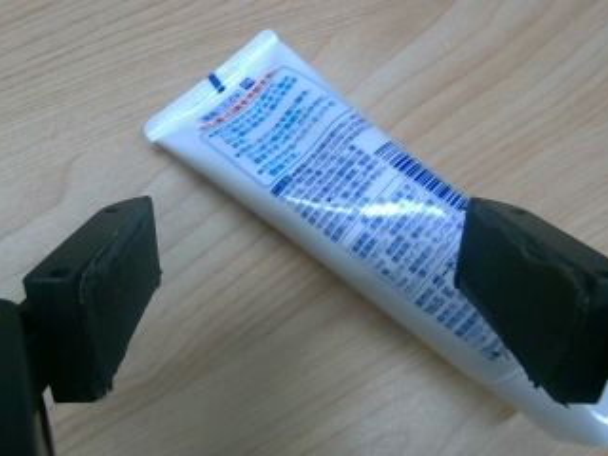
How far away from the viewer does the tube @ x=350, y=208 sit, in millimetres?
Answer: 121 millimetres
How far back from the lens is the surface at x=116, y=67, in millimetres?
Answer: 150 millimetres
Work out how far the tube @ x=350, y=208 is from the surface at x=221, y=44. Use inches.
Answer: 3.5 inches
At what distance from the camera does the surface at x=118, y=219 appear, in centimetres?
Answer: 8.6 centimetres
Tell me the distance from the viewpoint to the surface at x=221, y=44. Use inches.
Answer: 6.2 inches
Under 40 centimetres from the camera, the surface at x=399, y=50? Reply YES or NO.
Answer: YES
